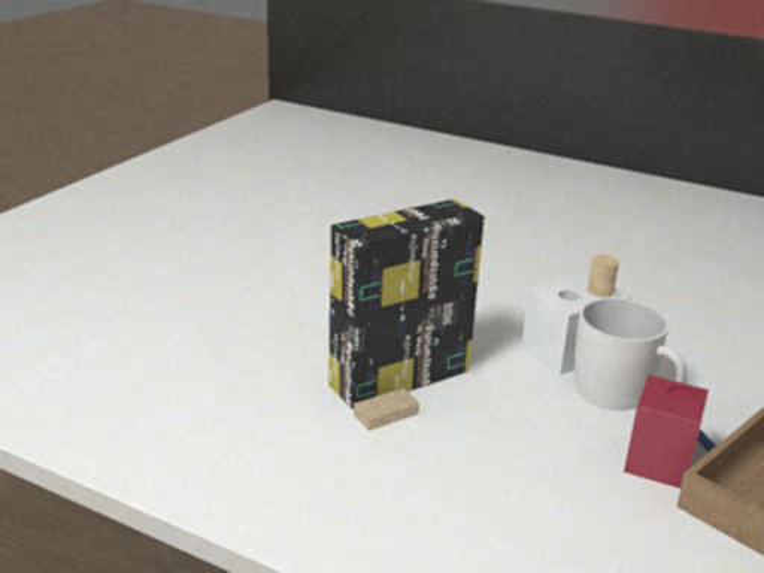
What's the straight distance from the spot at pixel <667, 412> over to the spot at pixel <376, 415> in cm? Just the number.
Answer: 28.1
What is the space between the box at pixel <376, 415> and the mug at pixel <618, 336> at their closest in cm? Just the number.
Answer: 17.8
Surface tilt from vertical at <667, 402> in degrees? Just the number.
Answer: 84
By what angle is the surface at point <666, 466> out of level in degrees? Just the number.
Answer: 90
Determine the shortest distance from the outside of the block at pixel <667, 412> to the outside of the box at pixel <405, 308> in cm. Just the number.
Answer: 19.5
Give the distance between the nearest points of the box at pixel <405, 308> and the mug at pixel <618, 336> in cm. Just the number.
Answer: 11.0
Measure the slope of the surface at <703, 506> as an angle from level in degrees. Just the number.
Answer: 90
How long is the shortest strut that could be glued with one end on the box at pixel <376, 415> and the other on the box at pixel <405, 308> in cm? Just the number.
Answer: 0.9
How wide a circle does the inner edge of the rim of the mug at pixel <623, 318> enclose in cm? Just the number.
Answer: 8.6
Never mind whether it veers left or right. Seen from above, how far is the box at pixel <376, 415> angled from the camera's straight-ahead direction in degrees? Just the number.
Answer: 57
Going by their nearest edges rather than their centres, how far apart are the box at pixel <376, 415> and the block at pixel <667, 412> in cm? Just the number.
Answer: 21.2
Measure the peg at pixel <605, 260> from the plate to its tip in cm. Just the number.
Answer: 3.9
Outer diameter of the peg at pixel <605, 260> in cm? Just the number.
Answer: 3.0
